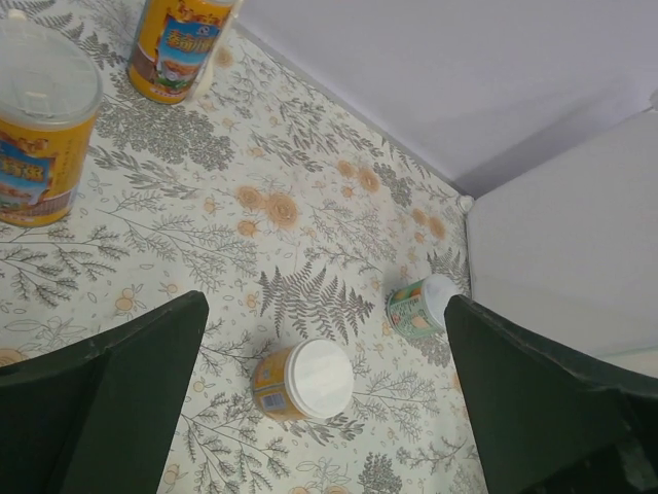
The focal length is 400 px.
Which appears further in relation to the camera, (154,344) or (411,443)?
(411,443)

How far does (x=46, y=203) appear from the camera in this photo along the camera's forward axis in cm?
28.4

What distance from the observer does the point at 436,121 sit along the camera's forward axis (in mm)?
657

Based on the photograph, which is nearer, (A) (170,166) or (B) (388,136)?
(A) (170,166)

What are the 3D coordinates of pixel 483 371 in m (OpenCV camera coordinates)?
(0.044, 0.034, 0.115)

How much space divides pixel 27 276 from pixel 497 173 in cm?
71.0

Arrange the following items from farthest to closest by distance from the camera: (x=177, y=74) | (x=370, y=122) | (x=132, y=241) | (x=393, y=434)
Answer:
1. (x=370, y=122)
2. (x=393, y=434)
3. (x=177, y=74)
4. (x=132, y=241)

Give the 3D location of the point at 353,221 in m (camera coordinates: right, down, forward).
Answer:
(0.029, -0.041, 0.535)

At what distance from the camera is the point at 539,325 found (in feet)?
1.714

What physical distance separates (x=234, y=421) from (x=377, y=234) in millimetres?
309

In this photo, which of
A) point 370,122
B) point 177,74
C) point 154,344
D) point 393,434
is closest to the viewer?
point 154,344

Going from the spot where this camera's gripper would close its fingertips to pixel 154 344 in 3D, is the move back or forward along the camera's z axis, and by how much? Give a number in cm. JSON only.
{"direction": "back", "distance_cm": 4.1}

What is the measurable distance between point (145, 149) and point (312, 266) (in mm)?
212

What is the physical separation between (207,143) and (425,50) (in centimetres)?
33.5

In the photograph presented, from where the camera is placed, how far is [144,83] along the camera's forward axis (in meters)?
0.402

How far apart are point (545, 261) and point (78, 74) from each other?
0.556 m

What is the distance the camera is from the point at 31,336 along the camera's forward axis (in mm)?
287

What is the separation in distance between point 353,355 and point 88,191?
1.017 ft

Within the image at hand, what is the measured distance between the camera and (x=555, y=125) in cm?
62.9

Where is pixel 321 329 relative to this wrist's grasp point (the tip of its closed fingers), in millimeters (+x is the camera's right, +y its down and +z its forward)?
(-8, 66, 291)

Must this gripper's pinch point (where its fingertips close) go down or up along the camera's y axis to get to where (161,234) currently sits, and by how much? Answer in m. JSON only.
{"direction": "up", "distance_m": 0.036}

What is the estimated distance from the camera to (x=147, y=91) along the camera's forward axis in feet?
1.338

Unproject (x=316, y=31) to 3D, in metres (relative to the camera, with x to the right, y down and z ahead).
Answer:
(-0.022, -0.311, 0.559)

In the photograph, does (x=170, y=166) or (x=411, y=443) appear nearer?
(x=170, y=166)

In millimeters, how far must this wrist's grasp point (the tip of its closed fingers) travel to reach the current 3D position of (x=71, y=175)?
225

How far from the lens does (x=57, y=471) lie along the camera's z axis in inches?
2.84

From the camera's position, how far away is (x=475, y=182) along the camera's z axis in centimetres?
76.1
